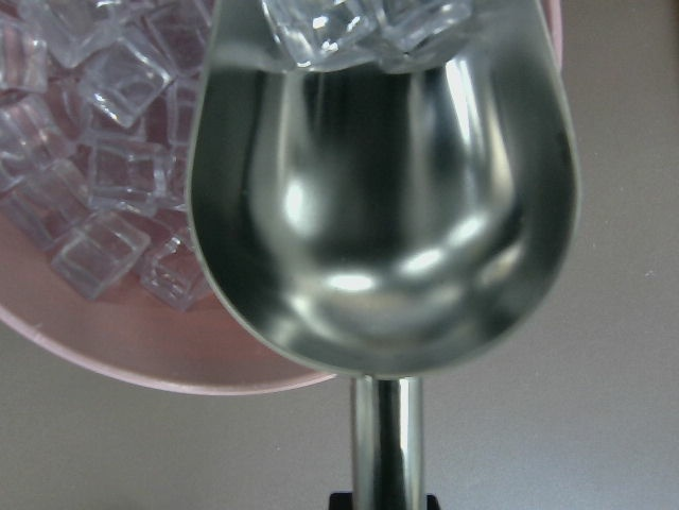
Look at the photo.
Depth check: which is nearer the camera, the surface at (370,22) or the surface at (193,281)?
The surface at (370,22) is closest.
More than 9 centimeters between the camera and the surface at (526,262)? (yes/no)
yes
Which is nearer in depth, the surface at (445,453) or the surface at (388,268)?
The surface at (388,268) is closer to the camera.
